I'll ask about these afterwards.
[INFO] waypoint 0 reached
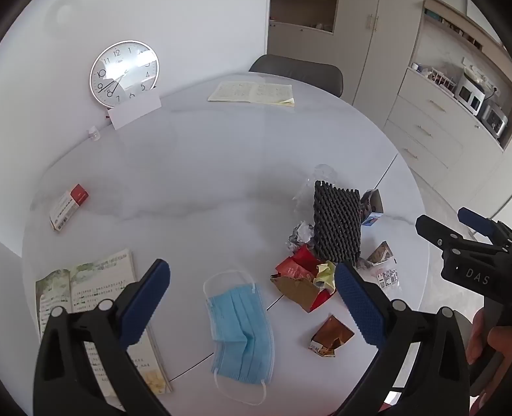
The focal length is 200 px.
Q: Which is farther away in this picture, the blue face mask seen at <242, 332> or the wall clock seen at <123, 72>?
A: wall clock
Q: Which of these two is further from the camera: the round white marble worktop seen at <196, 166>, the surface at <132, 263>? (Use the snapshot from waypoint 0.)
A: round white marble worktop seen at <196, 166>
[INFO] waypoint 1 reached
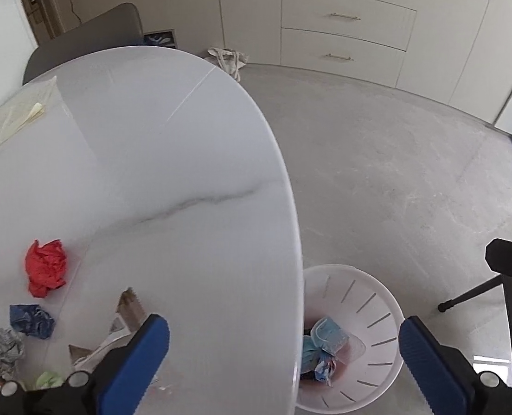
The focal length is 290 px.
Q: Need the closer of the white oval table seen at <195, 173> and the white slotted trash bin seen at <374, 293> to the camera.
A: white oval table
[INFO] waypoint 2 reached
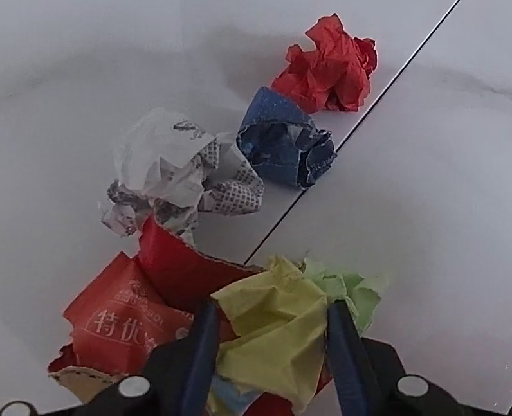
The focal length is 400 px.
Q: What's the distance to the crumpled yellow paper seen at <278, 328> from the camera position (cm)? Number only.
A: 11.6
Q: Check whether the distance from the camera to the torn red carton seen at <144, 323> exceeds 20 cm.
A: Nope.
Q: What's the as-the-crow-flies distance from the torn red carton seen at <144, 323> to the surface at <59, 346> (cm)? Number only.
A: 6.3
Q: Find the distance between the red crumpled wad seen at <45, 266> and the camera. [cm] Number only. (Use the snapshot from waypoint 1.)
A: 22.4
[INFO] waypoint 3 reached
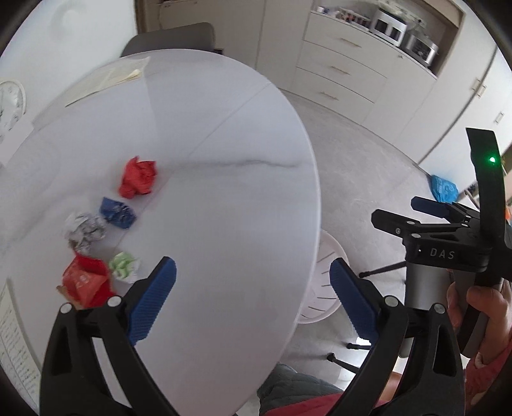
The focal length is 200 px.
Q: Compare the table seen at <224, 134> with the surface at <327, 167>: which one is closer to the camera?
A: table seen at <224, 134>
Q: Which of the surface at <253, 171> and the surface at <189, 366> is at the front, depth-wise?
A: surface at <189, 366>
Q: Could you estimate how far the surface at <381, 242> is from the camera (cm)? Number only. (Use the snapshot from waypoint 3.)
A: 109.7
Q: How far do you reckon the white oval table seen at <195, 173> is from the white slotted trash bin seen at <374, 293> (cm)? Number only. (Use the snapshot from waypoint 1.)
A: 36.0
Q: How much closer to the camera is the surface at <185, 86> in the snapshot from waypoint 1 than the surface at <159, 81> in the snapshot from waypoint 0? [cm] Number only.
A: 17.4
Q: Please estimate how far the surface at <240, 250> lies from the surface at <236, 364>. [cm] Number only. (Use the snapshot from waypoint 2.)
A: 7.8
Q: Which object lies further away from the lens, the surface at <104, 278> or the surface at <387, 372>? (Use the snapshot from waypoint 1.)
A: surface at <387, 372>
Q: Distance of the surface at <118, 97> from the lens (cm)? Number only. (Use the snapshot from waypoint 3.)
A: 36.9
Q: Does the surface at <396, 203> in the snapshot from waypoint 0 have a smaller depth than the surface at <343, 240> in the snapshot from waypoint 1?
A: Yep.
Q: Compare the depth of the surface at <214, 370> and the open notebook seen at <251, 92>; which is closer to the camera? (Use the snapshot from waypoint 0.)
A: surface at <214, 370>
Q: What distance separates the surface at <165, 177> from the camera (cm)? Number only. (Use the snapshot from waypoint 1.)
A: 31.3
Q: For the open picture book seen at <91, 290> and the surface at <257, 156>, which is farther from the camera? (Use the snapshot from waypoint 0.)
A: surface at <257, 156>
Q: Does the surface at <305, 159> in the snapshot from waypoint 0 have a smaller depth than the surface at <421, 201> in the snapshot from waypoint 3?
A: Nope.
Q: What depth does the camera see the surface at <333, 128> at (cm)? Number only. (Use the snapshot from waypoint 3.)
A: 156.0
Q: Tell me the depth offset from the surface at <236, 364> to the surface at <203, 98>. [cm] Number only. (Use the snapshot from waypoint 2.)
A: 11.1
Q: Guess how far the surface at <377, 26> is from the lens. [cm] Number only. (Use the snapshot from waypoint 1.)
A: 134.3
